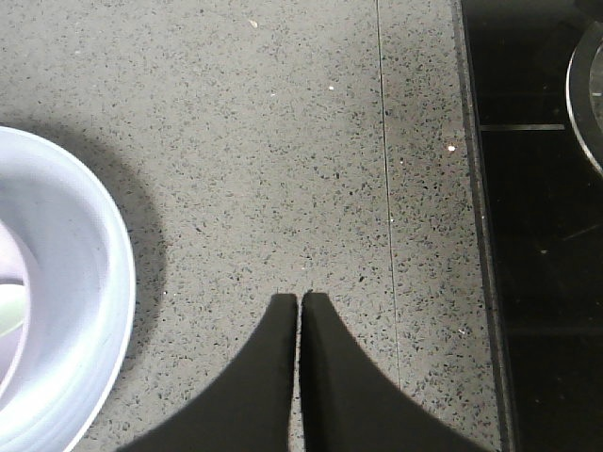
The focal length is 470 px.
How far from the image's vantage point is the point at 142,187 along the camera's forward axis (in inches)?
12.11

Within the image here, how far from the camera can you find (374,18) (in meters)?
0.343

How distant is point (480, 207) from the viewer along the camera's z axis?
11.59 inches

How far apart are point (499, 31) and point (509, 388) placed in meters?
0.239

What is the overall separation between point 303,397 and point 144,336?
19.9cm

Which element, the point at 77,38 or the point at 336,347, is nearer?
the point at 336,347

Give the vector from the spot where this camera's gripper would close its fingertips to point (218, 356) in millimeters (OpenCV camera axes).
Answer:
(-49, 55, 153)

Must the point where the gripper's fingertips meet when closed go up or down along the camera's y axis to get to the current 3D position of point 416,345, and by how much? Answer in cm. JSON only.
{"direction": "down", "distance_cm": 4.8}

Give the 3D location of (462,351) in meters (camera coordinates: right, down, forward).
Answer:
(0.093, 0.081, 0.270)

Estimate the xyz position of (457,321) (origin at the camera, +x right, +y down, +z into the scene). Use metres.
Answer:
(0.092, 0.065, 0.275)

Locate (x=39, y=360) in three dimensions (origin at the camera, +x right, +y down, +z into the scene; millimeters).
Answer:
(-150, 86, 269)

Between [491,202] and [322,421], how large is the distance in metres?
0.258

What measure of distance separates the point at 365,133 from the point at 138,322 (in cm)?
18.8

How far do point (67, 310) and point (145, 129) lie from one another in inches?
5.00

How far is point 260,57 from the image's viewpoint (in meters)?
0.335

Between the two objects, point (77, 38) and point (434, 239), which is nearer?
point (434, 239)

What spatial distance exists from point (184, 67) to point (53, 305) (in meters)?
0.181

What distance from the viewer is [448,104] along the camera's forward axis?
31.9cm

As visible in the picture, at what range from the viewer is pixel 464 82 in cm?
32.3

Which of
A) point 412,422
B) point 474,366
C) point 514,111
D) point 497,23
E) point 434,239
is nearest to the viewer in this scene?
point 412,422

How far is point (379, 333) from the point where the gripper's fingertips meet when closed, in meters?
0.166

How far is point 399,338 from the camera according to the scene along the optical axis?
0.898 feet

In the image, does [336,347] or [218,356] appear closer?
[336,347]

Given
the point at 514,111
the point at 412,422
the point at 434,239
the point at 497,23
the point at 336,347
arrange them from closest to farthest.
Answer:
the point at 412,422 < the point at 336,347 < the point at 434,239 < the point at 514,111 < the point at 497,23

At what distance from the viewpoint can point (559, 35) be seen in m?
0.328

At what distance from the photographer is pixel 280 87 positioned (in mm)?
328

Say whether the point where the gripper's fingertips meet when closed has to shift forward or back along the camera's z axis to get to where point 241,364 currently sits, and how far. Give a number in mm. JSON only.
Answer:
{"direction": "back", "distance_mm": 39}
